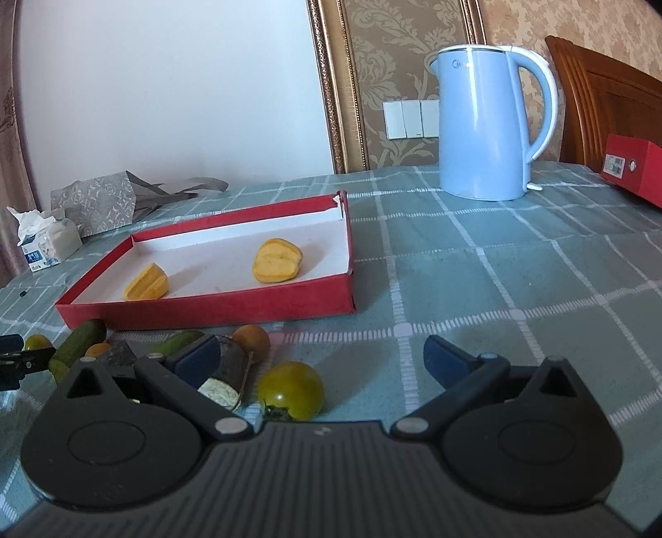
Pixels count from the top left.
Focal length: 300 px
Depth order question: does the spot at [416, 397] come after the spot at [525, 68] going away from the camera? (yes/no) Answer: No
How far is the spot at [427, 114] located from the spot at [245, 255]? In cm, please. No need to be exact. Answer: 55
Depth to the spot at [427, 114], please. In cm, please. No need to be exact. Answer: 63
Can you tell how far the spot at [539, 336] is from the camera? In cm, please. No need to be exact. Answer: 17
Next, the distance between the spot at [79, 274] and the spot at [416, 397]. In cm, please. No need to be exact. Answer: 52
Estimate how far from the lens the spot at [245, 255] is. In cm, please. No need to be exact. Answer: 34
